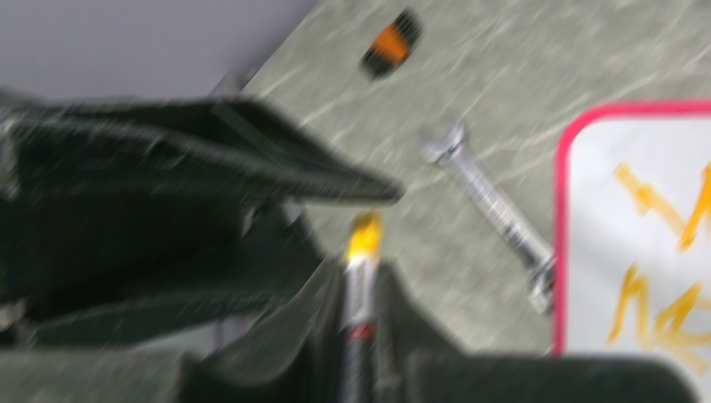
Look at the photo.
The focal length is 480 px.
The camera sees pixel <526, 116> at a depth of 42.7 centimeters.
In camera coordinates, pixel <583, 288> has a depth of 24.7 centimeters.
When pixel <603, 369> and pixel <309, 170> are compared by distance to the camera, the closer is pixel <603, 369>.
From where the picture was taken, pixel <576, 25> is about 42.0 centimeters away.
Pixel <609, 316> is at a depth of 24.3 centimeters.
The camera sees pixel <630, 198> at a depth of 22.1 centimeters.
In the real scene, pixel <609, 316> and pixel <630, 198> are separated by 6.6 centimeters, point to point.
